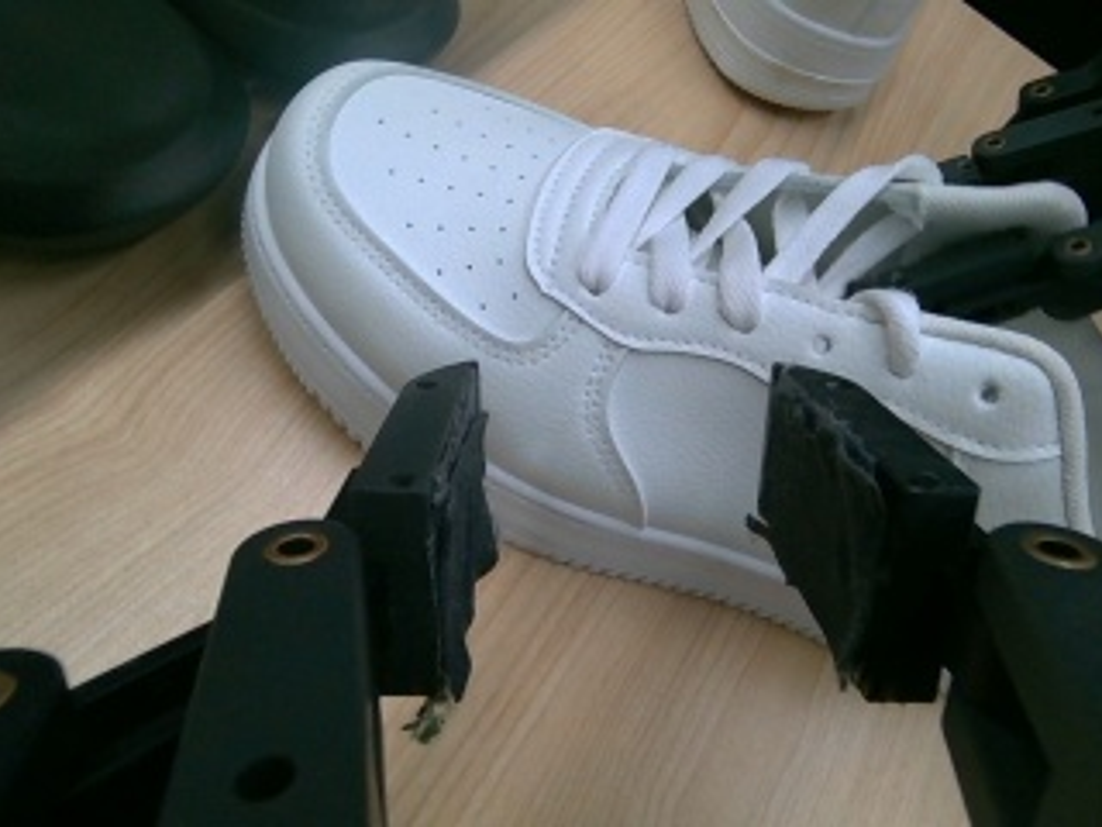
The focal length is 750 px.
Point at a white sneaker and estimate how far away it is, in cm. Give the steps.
Position in the image: (494, 232)
Endpoints: (253, 285), (1083, 435)
Size in the image = √((1083 - 253)² + (435 - 285)²) = 843 px
True size ≈ 18.6 cm
Depth = focal length × true size / size in the image = 750 × 18.6 / 843 = 16.5 cm
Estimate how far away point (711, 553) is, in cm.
18.1
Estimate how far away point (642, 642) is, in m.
0.200
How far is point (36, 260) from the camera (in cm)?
19.7
